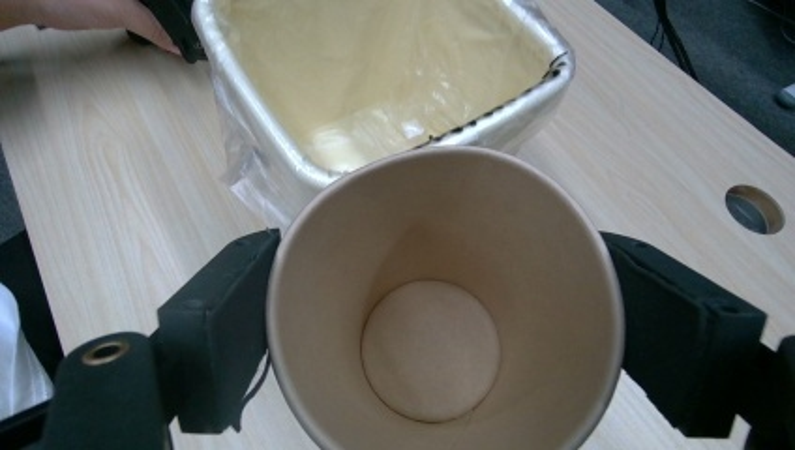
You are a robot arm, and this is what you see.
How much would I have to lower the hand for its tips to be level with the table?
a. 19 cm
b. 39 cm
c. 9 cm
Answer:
a. 19 cm
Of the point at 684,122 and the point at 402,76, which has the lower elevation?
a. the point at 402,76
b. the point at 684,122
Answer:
b. the point at 684,122
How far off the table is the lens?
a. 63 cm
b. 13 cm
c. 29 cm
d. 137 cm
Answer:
c. 29 cm
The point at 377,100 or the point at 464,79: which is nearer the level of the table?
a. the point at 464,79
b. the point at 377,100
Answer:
b. the point at 377,100
